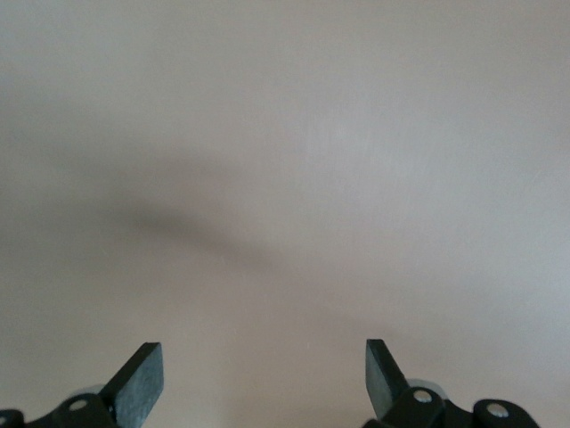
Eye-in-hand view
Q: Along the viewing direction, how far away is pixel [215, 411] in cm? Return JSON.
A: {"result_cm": 40.8}
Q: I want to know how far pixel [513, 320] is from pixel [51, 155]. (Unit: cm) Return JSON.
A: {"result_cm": 54.9}
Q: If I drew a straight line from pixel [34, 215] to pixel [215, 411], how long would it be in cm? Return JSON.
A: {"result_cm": 29.4}
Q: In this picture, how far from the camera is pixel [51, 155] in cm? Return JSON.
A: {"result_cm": 33.0}
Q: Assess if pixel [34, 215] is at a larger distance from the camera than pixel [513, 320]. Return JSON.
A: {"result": false}
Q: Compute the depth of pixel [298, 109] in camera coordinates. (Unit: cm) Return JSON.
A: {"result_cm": 34.5}
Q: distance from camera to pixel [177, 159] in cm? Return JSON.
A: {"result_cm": 34.3}
